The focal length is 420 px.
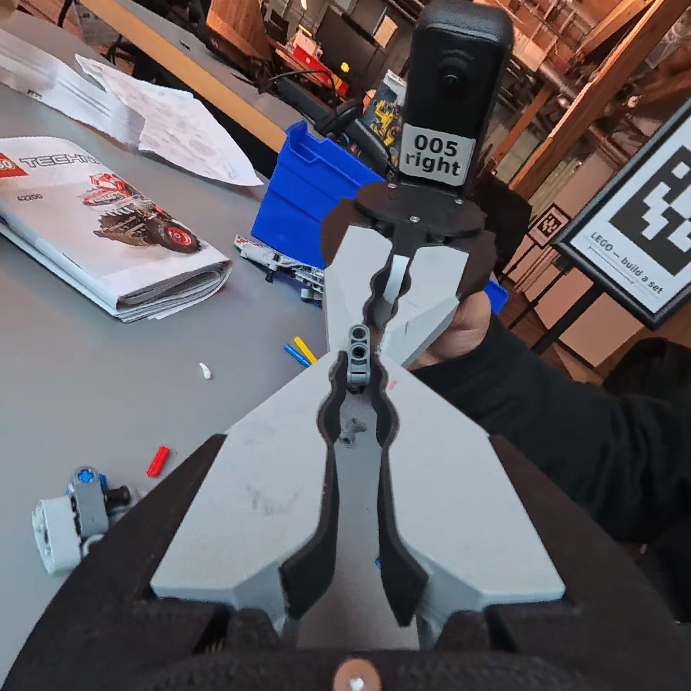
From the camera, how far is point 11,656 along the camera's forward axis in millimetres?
106

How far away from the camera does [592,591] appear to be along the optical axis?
2.29 inches

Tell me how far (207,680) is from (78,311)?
22.4 centimetres

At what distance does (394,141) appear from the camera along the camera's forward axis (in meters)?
0.93

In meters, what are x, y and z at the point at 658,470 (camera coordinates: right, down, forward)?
(0.281, 0.114, 0.353)

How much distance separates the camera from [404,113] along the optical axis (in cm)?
23.4

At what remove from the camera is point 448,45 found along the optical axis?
201 mm

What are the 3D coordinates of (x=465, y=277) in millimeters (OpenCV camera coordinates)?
(57, -30, 200)

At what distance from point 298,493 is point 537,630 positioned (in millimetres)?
45

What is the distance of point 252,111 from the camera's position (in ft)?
2.16

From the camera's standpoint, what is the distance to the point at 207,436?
0.675 feet

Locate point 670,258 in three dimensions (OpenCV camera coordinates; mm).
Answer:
(566, -144, 732)

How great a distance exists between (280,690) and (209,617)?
1.7 centimetres

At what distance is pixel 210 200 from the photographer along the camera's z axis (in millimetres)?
464

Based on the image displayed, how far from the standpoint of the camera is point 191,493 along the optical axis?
0.08 meters
